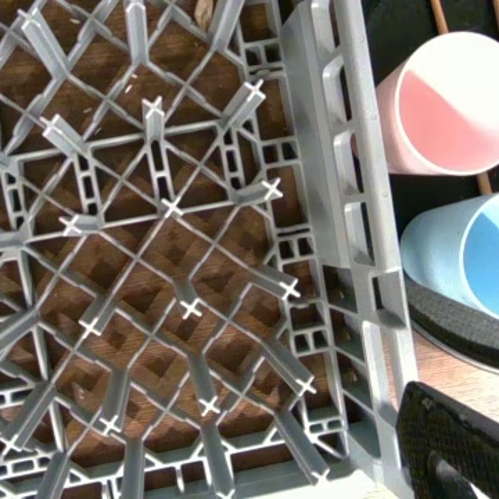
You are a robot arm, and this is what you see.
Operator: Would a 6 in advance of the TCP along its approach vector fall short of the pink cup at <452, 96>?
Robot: yes
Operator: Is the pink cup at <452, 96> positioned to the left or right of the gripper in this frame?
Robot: right
